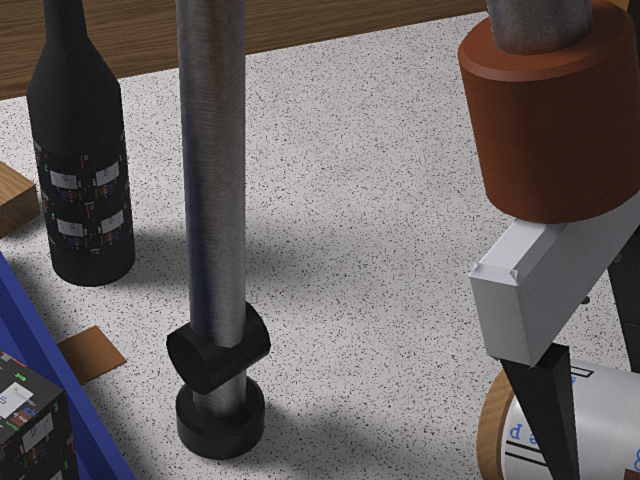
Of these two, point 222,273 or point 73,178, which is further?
point 73,178

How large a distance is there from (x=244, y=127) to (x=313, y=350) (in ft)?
1.07

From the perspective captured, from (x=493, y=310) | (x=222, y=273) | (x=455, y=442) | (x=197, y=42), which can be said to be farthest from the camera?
(x=455, y=442)

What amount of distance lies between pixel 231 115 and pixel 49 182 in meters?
0.32

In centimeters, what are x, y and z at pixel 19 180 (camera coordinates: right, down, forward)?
(-28.0, -5.5, 114.1)

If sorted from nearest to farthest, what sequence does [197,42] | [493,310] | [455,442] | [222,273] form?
1. [493,310]
2. [197,42]
3. [222,273]
4. [455,442]

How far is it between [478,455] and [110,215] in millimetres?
506

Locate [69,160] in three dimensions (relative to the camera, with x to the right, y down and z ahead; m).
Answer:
(-0.204, -0.065, 0.996)

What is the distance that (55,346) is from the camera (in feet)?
3.09

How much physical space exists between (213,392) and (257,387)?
58mm

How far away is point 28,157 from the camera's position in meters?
1.23

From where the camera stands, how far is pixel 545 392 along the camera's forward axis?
1.787ft

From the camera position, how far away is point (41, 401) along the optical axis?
29.43 inches

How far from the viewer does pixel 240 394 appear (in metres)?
0.94

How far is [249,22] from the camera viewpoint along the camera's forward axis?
296.5 centimetres

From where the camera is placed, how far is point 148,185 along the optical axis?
47.26 inches

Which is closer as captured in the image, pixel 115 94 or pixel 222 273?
pixel 222 273

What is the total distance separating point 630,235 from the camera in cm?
57.6

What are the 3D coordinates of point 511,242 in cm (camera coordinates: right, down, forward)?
(8.0, 0.1, 51.4)

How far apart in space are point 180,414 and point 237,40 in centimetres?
34.8

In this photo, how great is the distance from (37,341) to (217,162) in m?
0.26

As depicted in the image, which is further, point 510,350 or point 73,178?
point 73,178

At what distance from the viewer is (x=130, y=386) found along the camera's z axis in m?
1.01
